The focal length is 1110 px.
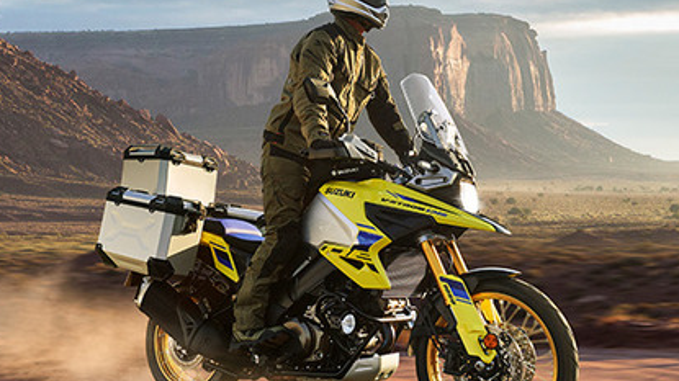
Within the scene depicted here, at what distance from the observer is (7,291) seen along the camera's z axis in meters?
17.3

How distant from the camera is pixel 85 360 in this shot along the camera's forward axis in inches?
417

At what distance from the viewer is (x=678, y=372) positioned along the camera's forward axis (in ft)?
31.3

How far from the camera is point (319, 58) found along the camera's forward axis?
708 centimetres

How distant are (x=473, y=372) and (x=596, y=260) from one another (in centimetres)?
1215

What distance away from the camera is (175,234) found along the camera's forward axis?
26.4ft

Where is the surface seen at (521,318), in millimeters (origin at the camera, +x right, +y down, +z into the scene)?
(1121, 793, 7115)

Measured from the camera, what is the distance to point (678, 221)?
70.6 metres

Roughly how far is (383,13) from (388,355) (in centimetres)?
217

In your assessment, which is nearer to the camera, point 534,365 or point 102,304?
point 534,365

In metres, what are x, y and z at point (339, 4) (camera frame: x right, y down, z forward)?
(0.00, -1.20, 7.21)

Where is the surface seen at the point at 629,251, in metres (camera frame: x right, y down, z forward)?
(5.57, 1.17, 22.33)

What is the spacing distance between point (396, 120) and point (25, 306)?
9547mm

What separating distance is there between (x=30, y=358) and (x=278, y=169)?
476 cm

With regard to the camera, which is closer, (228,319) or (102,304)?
(228,319)

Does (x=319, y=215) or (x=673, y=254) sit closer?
(x=319, y=215)

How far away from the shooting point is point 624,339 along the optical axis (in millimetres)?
12009

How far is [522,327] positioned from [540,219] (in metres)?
65.8

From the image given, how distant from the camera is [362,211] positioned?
6.88 m

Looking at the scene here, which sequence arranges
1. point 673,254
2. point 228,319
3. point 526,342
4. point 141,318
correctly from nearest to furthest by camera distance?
point 526,342 < point 228,319 < point 141,318 < point 673,254

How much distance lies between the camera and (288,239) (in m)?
7.20

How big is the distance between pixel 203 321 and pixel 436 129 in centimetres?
228

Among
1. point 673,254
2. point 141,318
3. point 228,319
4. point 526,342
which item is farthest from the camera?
point 673,254
